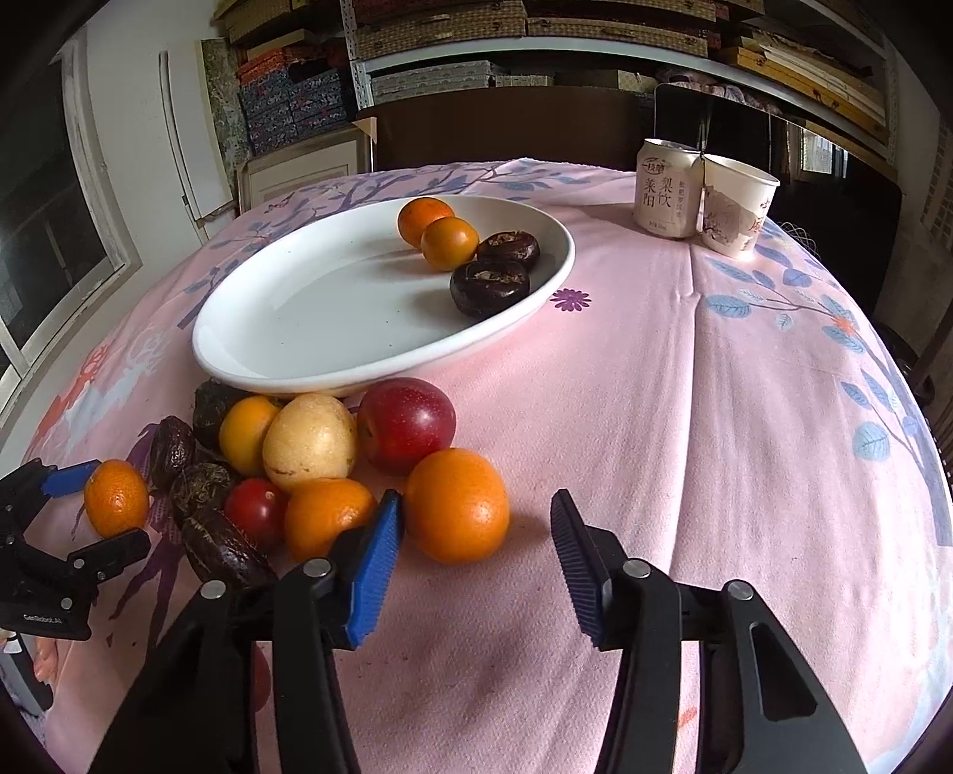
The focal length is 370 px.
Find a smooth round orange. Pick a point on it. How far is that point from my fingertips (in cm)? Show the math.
Where the fingertips would meet: pixel (482, 507), depth ~ 12.9 cm
Smooth round orange: pixel (456, 505), depth ~ 10.7 cm
Forward = object depth - fingertip depth = 10.7 - 12.9 = -2.2 cm
Right of the fingertips ~ -0.8 cm
Down from the fingertips ~ -0.7 cm
Distance = sqrt(forward**2 + right**2 + down**2) = sqrt((-2.2)**2 + (-0.8)**2 + (-0.7)**2) = 2.4 cm
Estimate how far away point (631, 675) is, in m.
0.045
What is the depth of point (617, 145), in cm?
80.2
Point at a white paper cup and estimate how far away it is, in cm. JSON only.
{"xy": [739, 206], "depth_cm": 21.3}
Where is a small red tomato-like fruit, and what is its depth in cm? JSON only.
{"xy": [255, 506], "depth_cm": 11.3}
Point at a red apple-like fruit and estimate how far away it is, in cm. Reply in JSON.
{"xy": [407, 425], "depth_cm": 12.8}
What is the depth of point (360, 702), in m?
0.087
